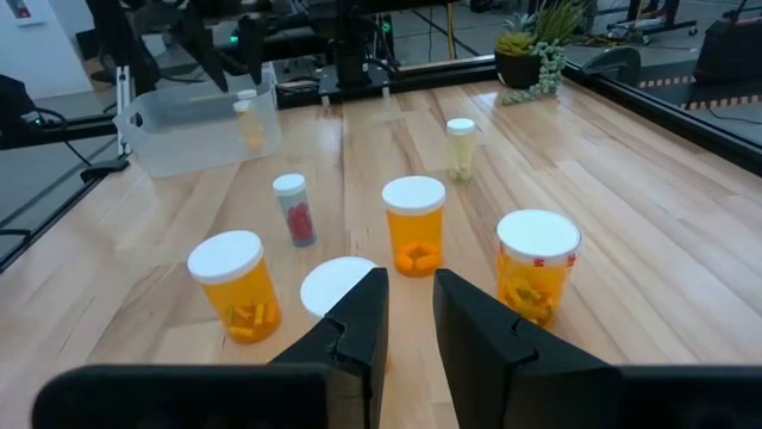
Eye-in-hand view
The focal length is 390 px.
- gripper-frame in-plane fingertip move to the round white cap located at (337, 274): Left 32 millimeters / down 46 millimeters
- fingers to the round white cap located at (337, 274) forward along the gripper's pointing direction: 88 millimeters
